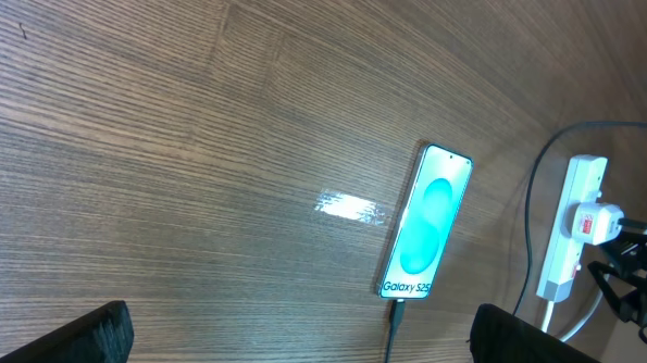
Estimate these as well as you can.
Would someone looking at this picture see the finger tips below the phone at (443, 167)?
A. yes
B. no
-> A
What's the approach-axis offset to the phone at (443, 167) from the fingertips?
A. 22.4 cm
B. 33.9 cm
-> A
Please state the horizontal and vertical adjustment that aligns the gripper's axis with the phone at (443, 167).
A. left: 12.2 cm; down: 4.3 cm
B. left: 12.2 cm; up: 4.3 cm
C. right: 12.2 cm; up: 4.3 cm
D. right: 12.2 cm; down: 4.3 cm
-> D
